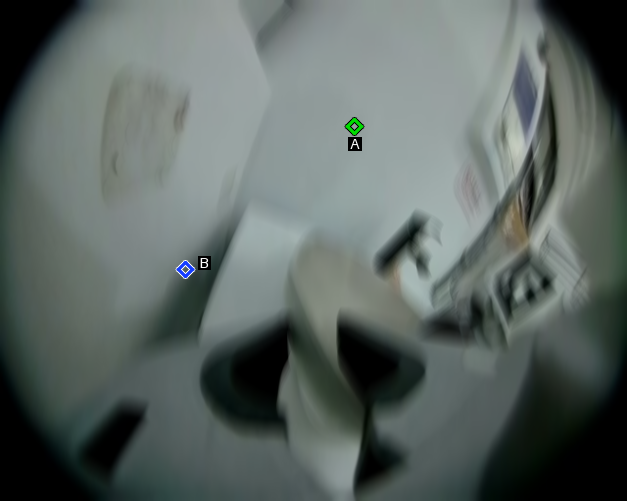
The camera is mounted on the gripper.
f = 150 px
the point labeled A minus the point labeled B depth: 10.3 cm
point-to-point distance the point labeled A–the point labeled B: 38.6 cm
